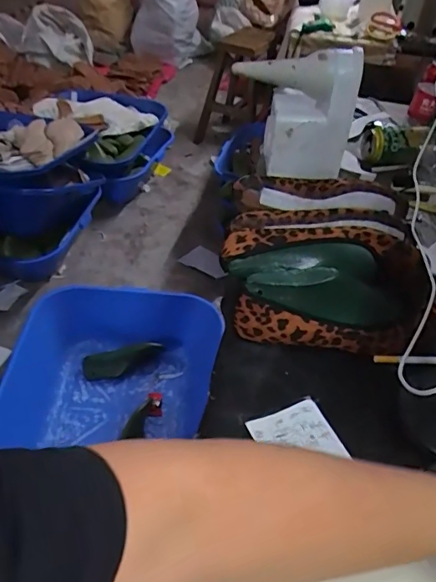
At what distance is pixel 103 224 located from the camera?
5.846 feet

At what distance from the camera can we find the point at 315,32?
4.917ft

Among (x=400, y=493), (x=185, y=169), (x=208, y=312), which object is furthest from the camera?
(x=185, y=169)

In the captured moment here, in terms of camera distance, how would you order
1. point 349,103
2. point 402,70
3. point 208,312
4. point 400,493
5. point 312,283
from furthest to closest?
point 402,70, point 208,312, point 349,103, point 312,283, point 400,493

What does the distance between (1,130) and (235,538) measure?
1.683 metres

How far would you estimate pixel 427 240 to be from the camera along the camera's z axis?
719 millimetres

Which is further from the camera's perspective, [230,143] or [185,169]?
[185,169]

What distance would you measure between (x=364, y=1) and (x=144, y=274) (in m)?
1.184

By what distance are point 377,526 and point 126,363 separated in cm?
110.3

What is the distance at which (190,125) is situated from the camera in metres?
2.505

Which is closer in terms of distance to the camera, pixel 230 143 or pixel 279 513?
pixel 279 513

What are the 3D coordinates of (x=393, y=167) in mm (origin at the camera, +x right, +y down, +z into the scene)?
(311, -219, 856)

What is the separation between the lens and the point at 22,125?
5.334 feet

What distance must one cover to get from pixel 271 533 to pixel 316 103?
2.141 feet

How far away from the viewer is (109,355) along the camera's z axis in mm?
1314

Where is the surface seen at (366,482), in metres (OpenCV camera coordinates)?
(0.094, 0.121, 0.302)

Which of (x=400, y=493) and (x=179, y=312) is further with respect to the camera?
(x=179, y=312)

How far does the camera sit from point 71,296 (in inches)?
51.37

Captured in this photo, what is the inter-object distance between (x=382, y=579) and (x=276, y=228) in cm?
38.1

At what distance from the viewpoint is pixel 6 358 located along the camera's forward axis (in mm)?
1335

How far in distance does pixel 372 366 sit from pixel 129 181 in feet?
5.023

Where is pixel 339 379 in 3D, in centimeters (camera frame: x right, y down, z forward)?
(13.0, 9.5, 51.0)

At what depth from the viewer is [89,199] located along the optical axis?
1.538 meters
